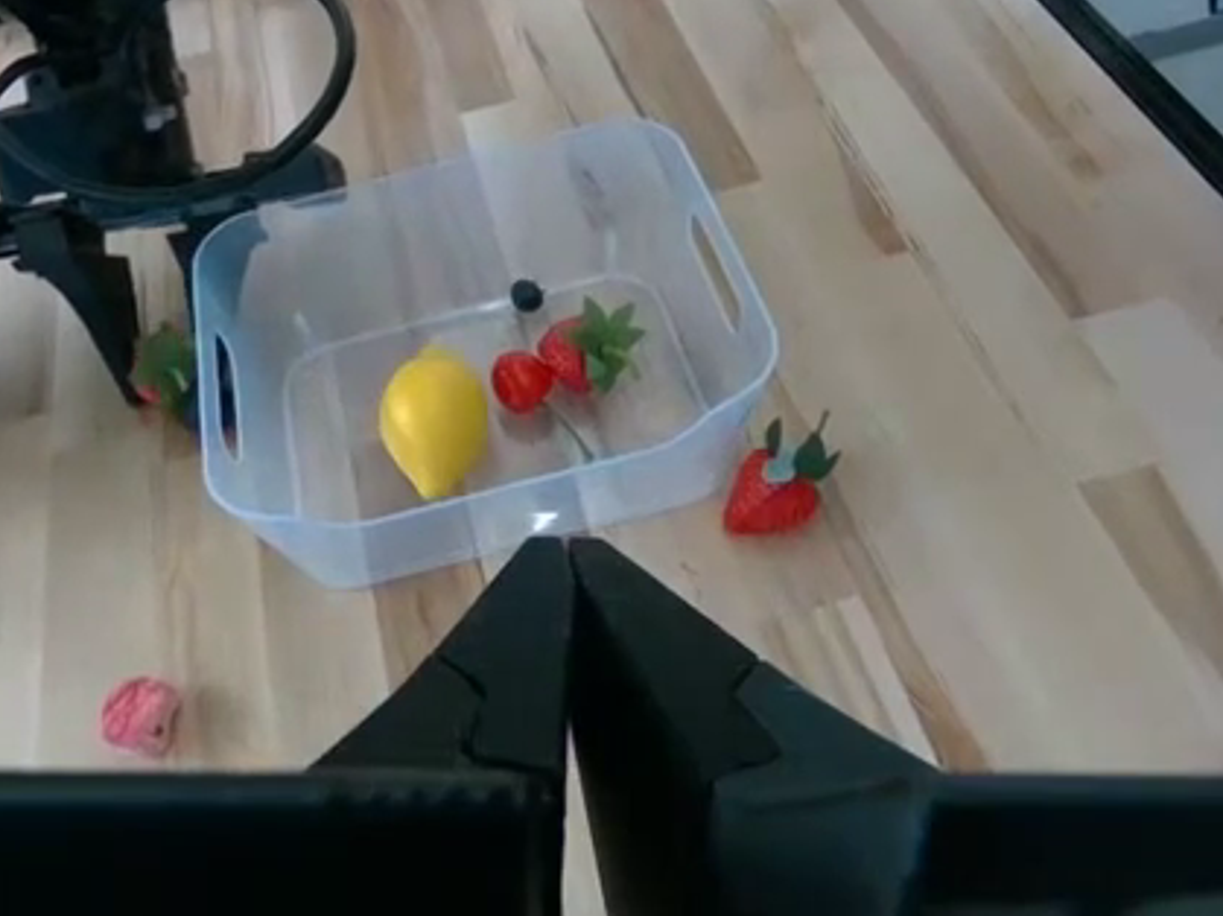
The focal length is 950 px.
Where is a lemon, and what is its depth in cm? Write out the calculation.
Pixel: (433, 421)
Edges: (398, 370), (470, 466)
Span in the image = √((470 − 398)² + (466 − 370)²) = 120 px
Actual span ≈ 4.6 cm
Depth = focal length × actual span ÷ span in the image = 950 × 4.6 ÷ 120 = 36.4 cm
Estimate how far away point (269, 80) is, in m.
0.53
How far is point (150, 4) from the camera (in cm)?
35.8
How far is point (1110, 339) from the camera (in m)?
0.38
